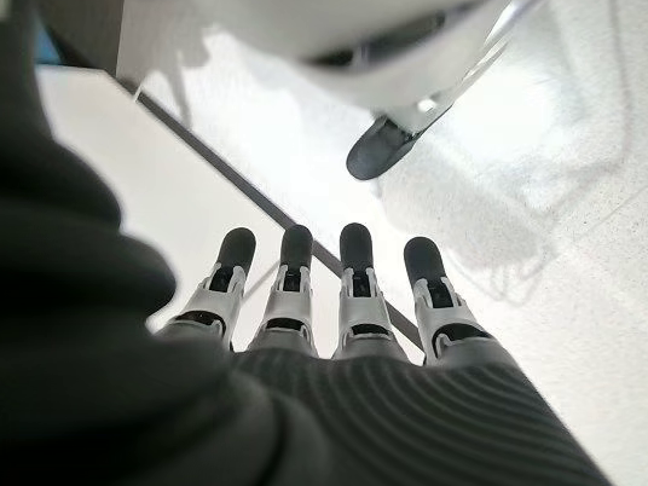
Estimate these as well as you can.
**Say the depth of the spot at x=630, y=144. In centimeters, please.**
Around 46.9 cm

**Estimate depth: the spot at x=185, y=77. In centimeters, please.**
Around 55.8 cm

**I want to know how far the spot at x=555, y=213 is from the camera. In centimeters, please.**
Around 51.3 cm

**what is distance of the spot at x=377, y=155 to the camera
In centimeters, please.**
Around 50.4 cm

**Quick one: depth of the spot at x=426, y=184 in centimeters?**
Around 53.4 cm

